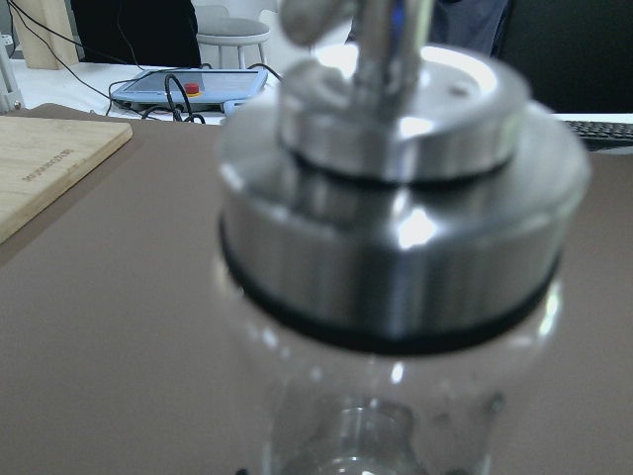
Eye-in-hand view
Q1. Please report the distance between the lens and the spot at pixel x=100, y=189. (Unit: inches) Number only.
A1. 16.5

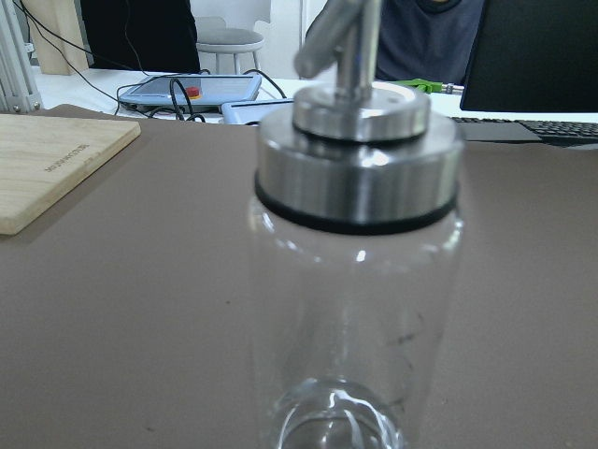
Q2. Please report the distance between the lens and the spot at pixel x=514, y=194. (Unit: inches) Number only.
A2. 17.0

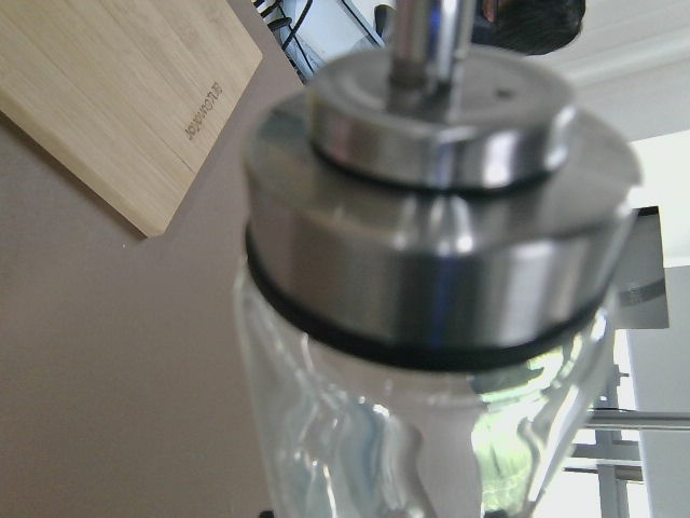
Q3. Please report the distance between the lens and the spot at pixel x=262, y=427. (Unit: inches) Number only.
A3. 13.1

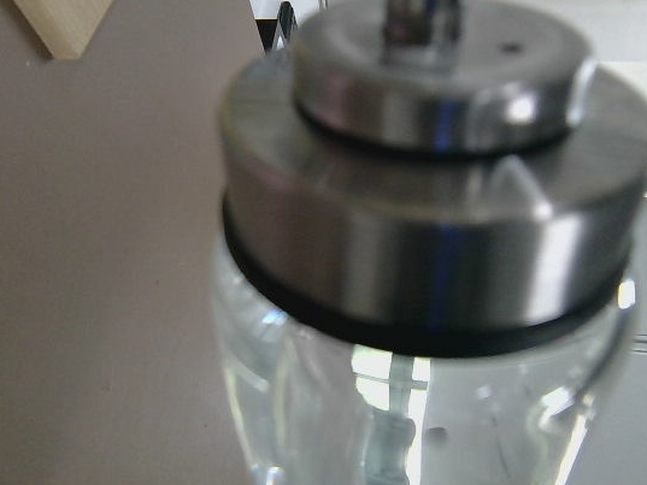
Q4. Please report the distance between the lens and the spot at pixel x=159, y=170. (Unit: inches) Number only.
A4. 18.2

